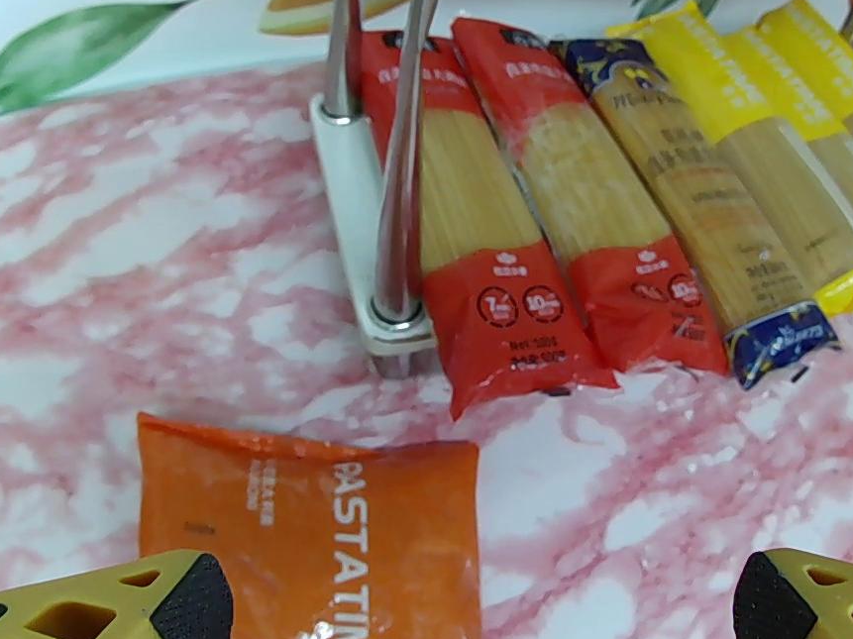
**Swiping the red spaghetti pack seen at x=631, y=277 away from the gripper: right or left, from the camera's view?
[A] left [B] right**
B

**Choose false or true: in the wrist camera view, the gripper is to the right of the red spaghetti pack.
[A] true [B] false**
B

